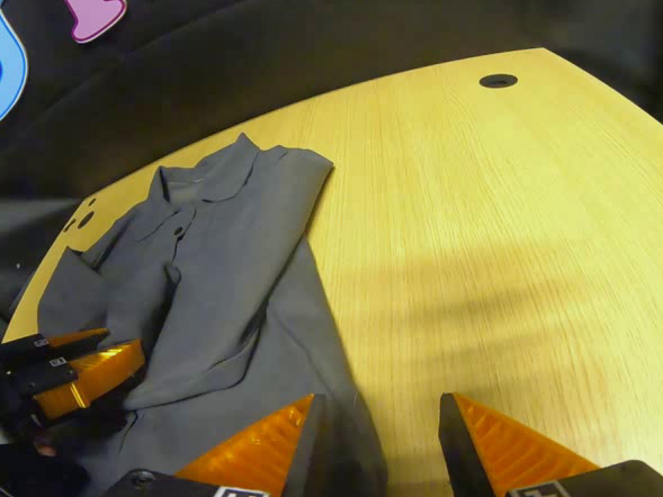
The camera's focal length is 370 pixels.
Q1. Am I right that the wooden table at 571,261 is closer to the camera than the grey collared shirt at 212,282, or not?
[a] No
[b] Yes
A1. b

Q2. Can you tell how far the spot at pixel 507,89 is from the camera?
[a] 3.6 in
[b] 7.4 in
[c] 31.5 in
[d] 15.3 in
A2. d

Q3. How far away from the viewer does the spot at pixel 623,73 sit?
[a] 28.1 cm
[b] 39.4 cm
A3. b

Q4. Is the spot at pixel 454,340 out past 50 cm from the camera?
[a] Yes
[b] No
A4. b

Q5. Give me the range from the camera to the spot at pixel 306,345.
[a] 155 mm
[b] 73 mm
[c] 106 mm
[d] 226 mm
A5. d

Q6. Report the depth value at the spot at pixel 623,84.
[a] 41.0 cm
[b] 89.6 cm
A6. a

